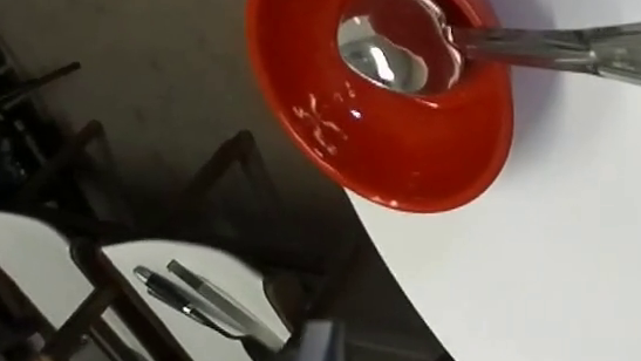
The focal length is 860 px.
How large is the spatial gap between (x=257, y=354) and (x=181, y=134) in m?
0.599

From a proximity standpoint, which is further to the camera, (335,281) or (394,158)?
(335,281)

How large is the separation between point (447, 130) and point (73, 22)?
1.490 metres

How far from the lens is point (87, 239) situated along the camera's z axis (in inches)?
60.67

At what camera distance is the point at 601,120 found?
447 mm

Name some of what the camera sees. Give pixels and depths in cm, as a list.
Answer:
- red bowl (414,155): 49.7 cm
- large metal spoon (540,48): 33.8 cm

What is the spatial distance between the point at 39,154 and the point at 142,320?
0.645m

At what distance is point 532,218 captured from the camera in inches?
20.32

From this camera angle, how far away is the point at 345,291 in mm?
1381

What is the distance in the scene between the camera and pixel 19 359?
2109mm

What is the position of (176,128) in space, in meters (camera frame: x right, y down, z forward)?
(-0.295, -0.105, 1.843)

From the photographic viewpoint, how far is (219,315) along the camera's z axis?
4.673 ft

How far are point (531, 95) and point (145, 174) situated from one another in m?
1.617

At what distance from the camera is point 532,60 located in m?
0.350

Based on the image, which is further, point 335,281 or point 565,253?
point 335,281

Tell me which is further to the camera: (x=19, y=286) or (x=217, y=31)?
(x=19, y=286)

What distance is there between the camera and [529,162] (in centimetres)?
49.5

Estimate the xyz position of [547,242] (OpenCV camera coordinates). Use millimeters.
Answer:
(141, 38, 520)
